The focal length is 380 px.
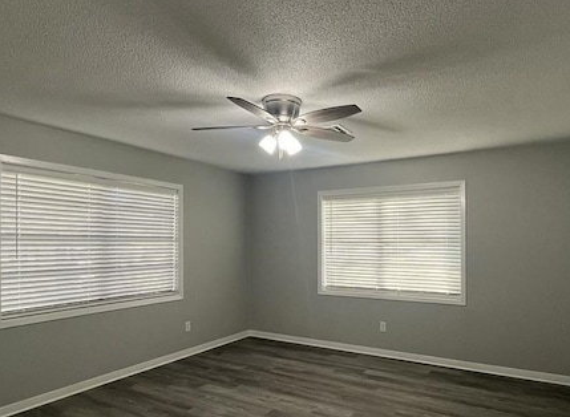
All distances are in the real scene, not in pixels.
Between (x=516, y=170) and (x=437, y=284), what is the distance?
153cm

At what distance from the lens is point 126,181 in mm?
4402

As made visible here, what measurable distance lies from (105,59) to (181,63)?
0.41 metres

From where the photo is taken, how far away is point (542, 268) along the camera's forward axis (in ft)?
12.3

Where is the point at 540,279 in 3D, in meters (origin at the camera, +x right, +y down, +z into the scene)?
(2.68, 0.75, 3.77)

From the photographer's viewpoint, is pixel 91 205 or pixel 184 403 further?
pixel 91 205

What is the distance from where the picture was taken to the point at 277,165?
5.23 m

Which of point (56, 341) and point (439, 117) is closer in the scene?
point (439, 117)

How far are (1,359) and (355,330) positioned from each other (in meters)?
3.66

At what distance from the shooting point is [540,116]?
3.03m

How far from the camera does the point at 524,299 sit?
12.6 feet

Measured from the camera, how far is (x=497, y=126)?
11.0 feet

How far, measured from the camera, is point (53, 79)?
2.66 meters

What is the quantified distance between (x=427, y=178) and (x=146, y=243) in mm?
3412

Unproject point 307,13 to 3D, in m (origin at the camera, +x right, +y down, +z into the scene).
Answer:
(0.11, -0.87, 1.81)

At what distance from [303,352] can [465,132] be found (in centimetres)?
328

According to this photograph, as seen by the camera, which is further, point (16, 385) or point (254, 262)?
point (254, 262)

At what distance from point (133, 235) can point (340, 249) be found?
259cm

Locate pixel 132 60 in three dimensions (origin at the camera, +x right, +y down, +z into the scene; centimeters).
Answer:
(-85, -82, 234)

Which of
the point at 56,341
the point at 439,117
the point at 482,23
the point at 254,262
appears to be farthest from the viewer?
the point at 254,262

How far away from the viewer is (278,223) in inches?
225

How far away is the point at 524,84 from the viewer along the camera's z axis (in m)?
2.45

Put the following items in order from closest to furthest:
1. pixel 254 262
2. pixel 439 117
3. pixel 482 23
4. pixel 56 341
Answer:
pixel 482 23 < pixel 439 117 < pixel 56 341 < pixel 254 262
